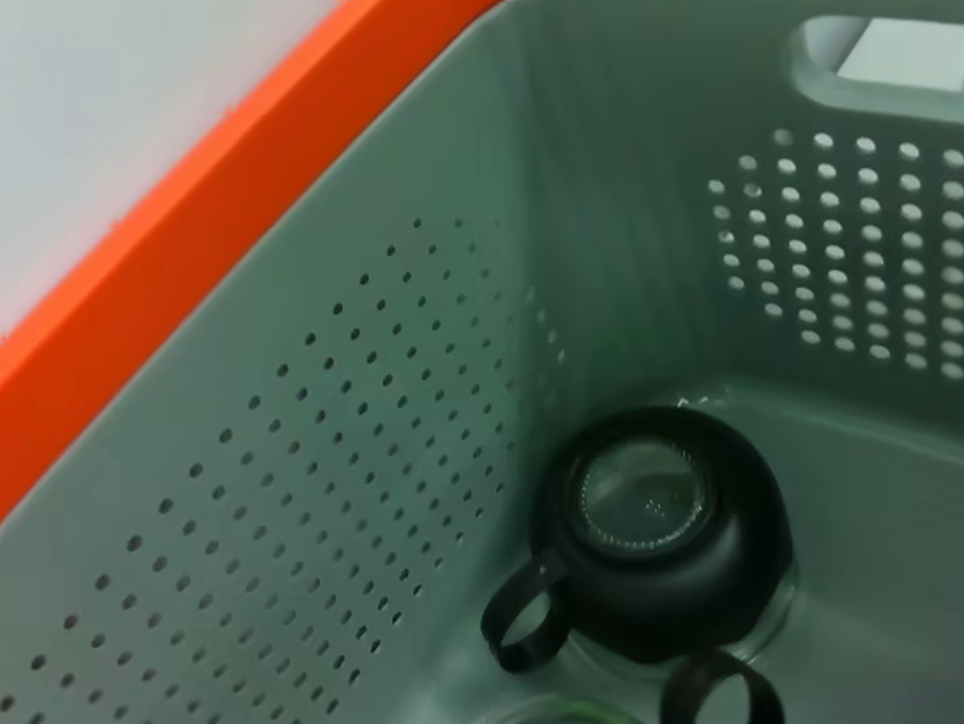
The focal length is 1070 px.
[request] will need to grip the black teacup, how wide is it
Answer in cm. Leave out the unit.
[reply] 7.2
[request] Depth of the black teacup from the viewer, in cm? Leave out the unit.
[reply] 29.4
